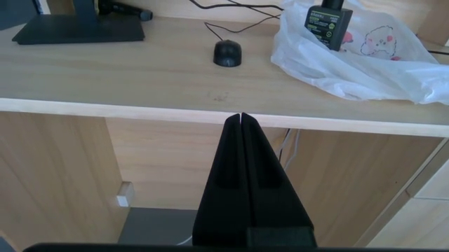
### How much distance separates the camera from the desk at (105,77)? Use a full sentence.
The range from the camera to the desk at (105,77) is 35.3 centimeters.

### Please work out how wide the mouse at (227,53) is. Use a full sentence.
To grasp the mouse at (227,53), the gripper must open about 4.9 centimeters.

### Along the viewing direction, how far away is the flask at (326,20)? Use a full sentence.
Measured from the camera, the flask at (326,20) is 37.0 centimeters away.

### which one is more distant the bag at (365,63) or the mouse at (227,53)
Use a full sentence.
Checking the bag at (365,63) against the mouse at (227,53), the farther from the camera turns out to be the mouse.

